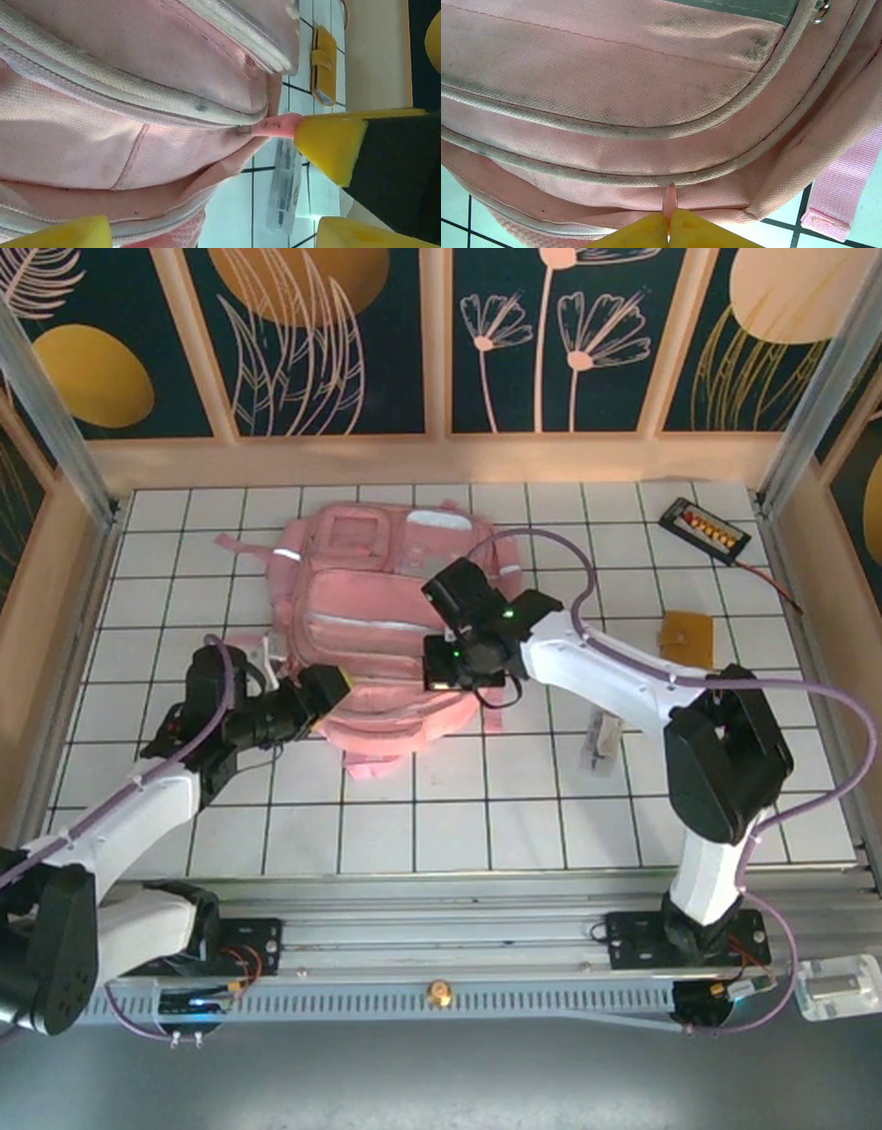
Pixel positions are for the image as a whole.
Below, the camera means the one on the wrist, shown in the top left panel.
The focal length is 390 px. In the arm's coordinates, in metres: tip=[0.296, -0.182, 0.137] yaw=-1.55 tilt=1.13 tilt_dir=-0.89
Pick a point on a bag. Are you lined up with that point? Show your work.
Bag: pixel (89, 51)
Spot straight below the gripper: (54, 212)
Error right in the picture ≈ -0.013 m (as if seen from straight overhead; perspective puts the point's pixel right of the landing spot)
Error up in the picture ≈ 0.046 m
Picture right, in the arm's axes = (cos(yaw), sin(yaw)) = (cos(-1.55), sin(-1.55)) = (0.021, -1.000)
Picture up, in the arm's axes = (-sin(yaw), cos(yaw)) = (1.000, 0.021)
Move = error right × picture right + error up × picture up = -0.013 × (0.021, -1.000) + 0.046 × (1.000, 0.021) = (0.046, 0.014) m
New position = tip + move = (0.296, -0.182) + (0.046, 0.014) = (0.342, -0.168) m
Distance to move = √(0.046² + 0.014²) = 0.048 m
Lined up (within 0.02 m)? 0.048 ≥ 0.02, so no
